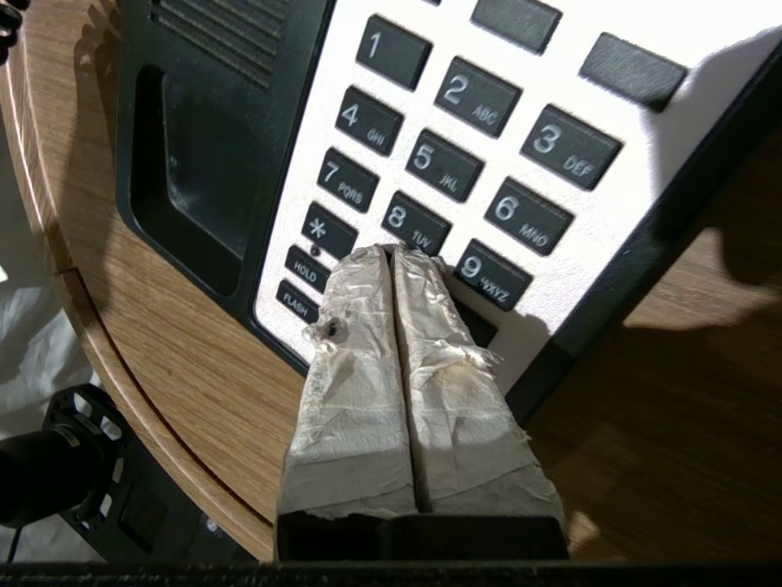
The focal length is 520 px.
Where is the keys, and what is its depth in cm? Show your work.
Location: (437, 162)
Edges: (414, 150), (474, 183)
Size in pixels = √((474 − 414)² + (183 − 150)²) = 68 px
True size ≈ 1.5 cm
Depth = focal length × true size / size in pixels = 520 × 1.5 / 68 = 11.5 cm
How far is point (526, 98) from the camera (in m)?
0.094
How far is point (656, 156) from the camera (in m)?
0.085
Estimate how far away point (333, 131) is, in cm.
11.9
